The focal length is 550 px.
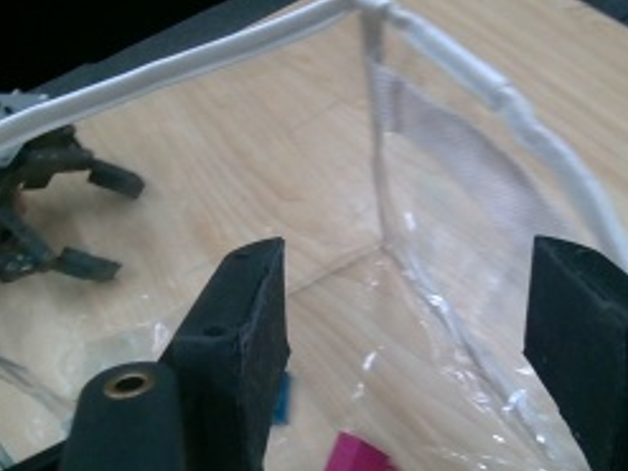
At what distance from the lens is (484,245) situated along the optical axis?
38.3 centimetres

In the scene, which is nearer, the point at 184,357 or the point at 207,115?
the point at 184,357

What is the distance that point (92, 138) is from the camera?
1.664ft

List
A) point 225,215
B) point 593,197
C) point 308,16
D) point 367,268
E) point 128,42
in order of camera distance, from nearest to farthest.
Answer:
point 593,197
point 308,16
point 367,268
point 225,215
point 128,42

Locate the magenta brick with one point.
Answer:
[357, 469]

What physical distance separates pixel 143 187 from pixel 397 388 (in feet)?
0.828

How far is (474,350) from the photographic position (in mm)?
342

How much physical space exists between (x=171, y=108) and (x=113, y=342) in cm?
22.6

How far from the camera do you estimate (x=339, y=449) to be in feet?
0.967

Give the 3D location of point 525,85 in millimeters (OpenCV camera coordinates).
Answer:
(182, -129, 462)

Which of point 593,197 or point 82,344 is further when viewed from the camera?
point 82,344

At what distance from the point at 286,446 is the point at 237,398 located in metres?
0.279

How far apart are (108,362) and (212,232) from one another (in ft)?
0.381

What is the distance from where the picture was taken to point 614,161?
404 millimetres

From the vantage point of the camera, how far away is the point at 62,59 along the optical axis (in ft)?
4.442

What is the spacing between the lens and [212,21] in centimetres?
157.3

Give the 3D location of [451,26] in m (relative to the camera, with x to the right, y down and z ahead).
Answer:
(0.132, -0.199, 0.519)

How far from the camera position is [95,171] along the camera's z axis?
43.2 cm
